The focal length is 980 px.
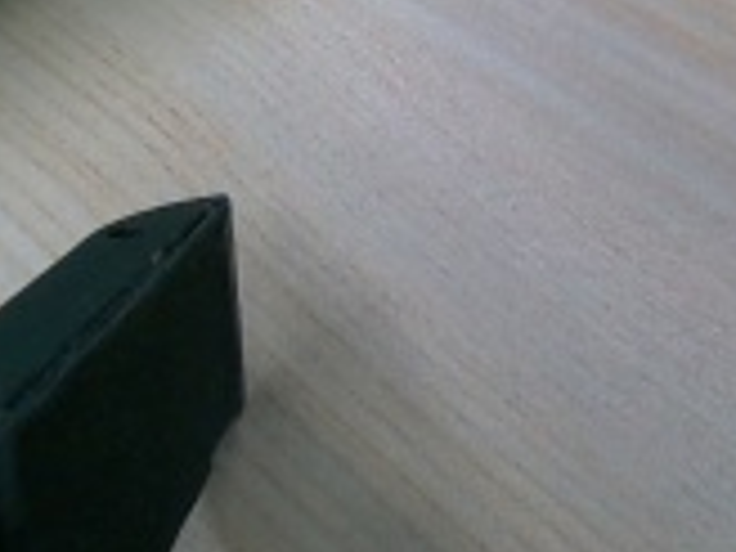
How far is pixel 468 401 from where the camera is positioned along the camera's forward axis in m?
0.103

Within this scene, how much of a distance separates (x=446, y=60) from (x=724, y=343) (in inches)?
1.90

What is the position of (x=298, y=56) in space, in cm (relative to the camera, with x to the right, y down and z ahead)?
(-0.8, -2.7, 12.3)

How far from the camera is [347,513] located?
3.96 inches

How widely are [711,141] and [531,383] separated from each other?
36 millimetres

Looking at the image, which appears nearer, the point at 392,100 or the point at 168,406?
the point at 168,406

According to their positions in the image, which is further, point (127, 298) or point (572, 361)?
point (572, 361)

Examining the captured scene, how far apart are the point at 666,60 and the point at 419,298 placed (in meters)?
0.042

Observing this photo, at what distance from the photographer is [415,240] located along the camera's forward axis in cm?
11.1

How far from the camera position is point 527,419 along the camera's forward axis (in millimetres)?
101

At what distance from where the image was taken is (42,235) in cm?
11.9

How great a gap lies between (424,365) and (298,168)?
29mm

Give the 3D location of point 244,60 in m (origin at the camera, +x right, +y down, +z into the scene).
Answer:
(-0.015, -0.027, 0.124)

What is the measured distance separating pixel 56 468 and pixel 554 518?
0.171ft

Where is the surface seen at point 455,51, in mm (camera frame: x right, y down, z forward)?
(11, -28, 120)

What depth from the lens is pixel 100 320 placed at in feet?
0.215

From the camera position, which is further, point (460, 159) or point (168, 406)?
point (460, 159)

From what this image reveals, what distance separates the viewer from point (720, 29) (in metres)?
0.115

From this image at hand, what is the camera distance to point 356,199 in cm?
11.4

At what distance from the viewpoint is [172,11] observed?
0.422ft
